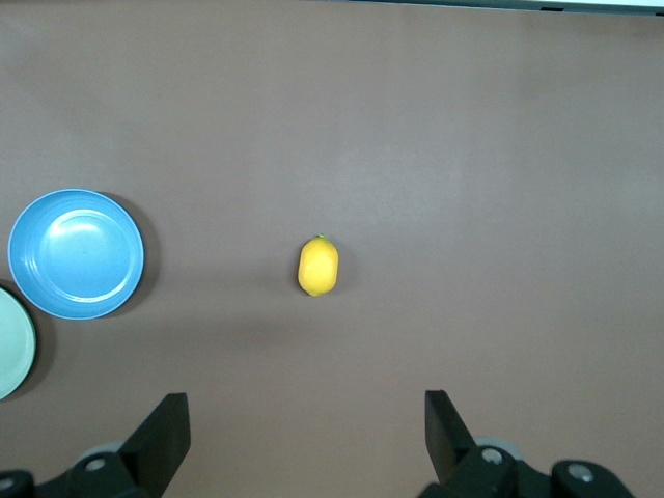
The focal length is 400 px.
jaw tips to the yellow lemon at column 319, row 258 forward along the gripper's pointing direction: 42.1 centimetres.
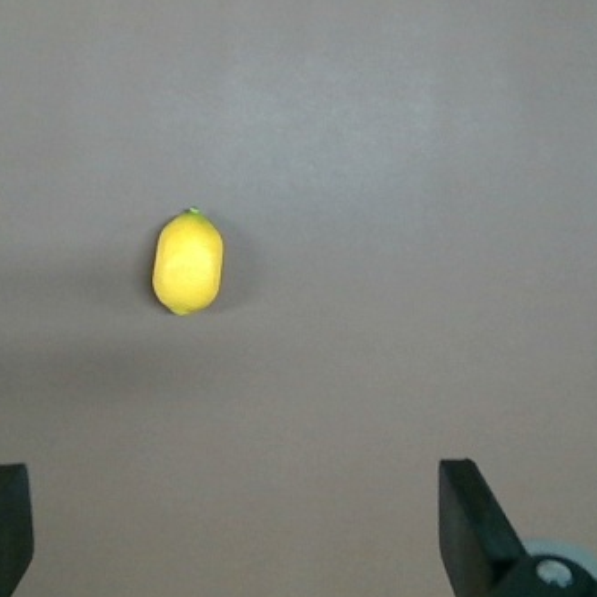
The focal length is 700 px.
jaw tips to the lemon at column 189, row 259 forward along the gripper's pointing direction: 41.6 centimetres.
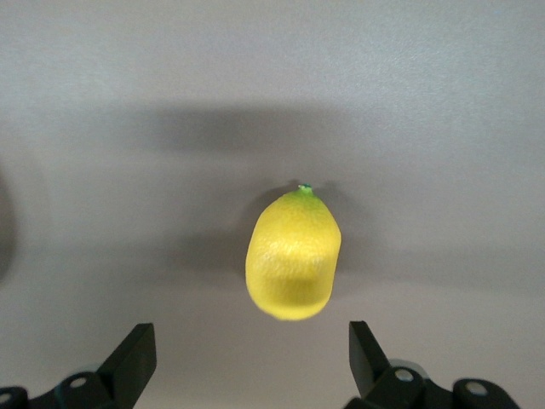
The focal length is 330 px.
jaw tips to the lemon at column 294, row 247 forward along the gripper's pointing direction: 3.7 centimetres.
